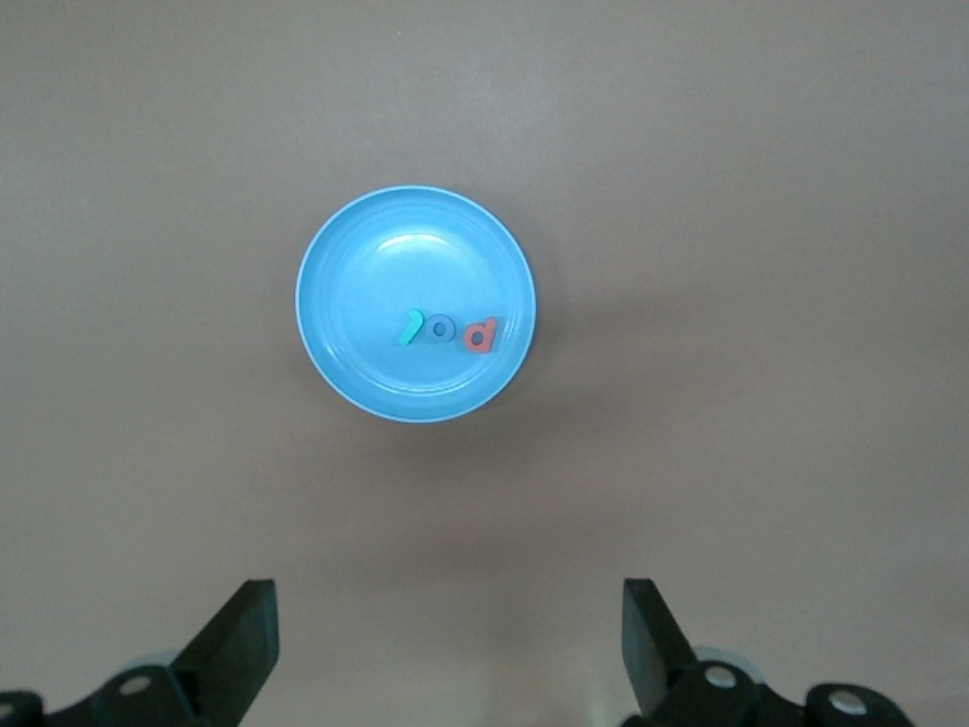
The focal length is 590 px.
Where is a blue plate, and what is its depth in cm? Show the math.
Location: (415, 288)
Endpoints: (295, 304), (535, 304)
Size in the image = 535 − 295 = 240 px
Real size ≈ 19.7 cm
Depth = focal length × real size / size in the image = 590 × 19.7 / 240 = 48.4 cm
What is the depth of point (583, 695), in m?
0.613
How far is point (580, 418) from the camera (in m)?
0.537
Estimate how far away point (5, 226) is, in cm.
48.3
